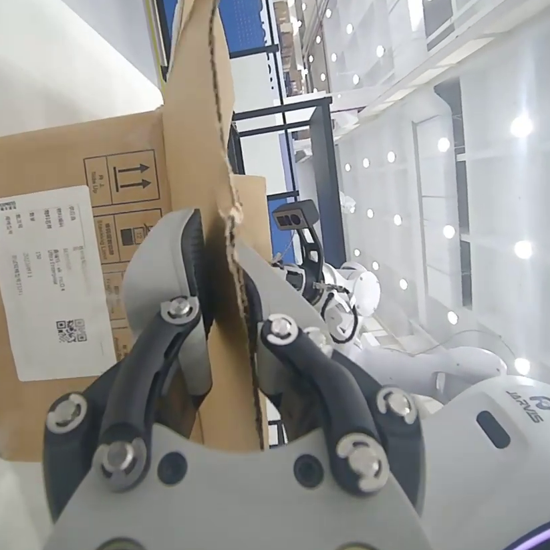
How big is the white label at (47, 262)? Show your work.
Real size ≈ 12.8 cm
Opposite edges: (36, 193), (66, 377)
Apparent size = √((66 - 36)² + (377 - 193)²) = 186 px
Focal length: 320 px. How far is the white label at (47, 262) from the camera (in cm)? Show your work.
Distance = focal length × real size / apparent size = 320 × 12.8 / 186 = 22.0 cm
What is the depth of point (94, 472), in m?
0.057
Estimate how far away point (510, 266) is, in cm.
463.8
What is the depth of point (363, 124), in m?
6.475
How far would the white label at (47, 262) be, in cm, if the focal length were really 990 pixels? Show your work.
Distance = focal length × real size / apparent size = 990 × 12.8 / 186 = 68.1 cm
